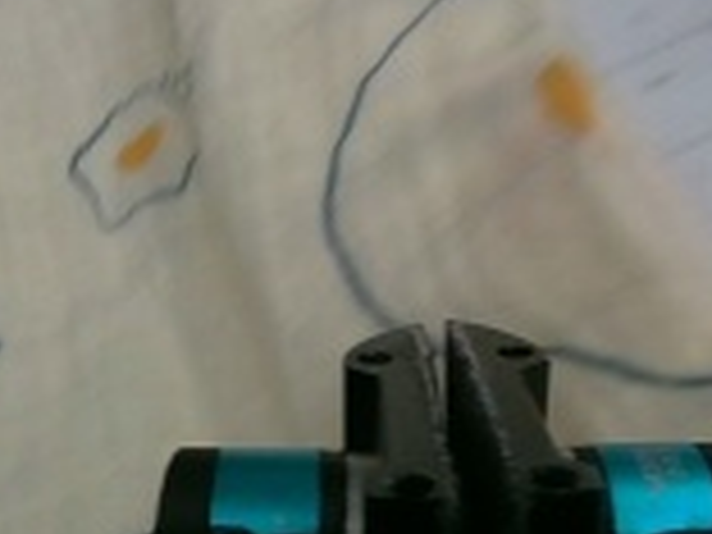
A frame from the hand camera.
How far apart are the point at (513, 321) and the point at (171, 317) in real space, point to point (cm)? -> 5.1 centimetres
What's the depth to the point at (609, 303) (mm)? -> 138 millimetres
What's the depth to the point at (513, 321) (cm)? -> 13.9 centimetres
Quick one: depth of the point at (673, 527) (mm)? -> 75 millimetres
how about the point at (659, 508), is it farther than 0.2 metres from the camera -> nope
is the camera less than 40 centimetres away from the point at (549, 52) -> yep
